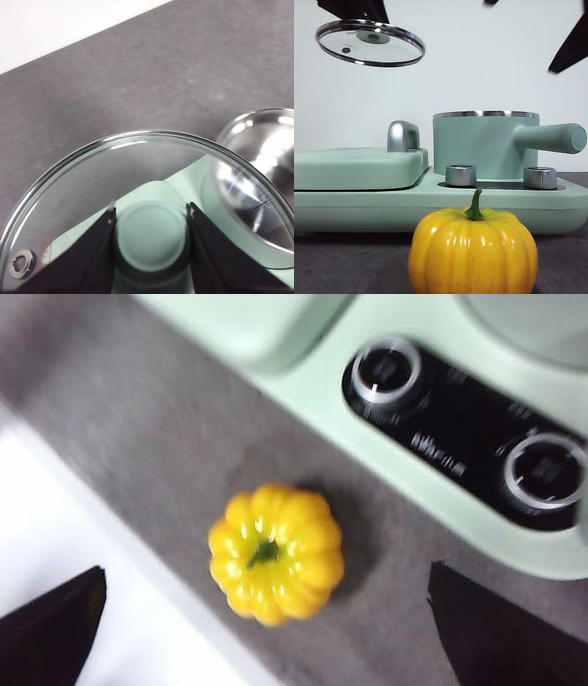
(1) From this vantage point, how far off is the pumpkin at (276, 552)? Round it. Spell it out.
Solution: Ten inches
